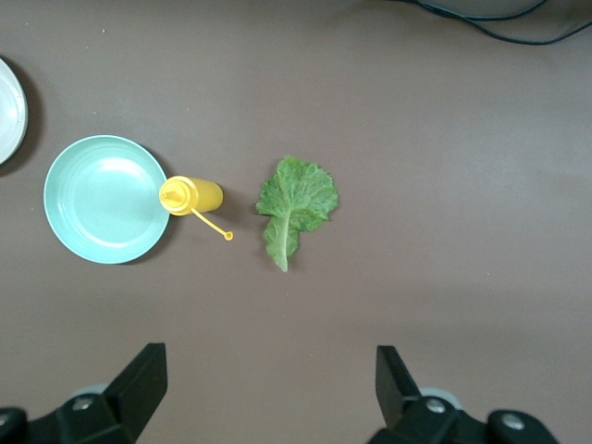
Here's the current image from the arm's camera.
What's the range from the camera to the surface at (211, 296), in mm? 586 mm
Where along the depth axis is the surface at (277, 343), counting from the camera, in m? 0.590 m
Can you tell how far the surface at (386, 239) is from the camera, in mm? 574 mm
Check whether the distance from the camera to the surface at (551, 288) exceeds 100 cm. no
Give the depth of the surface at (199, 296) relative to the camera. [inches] 23.1 in
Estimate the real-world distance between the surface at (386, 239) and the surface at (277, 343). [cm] 24.6 cm
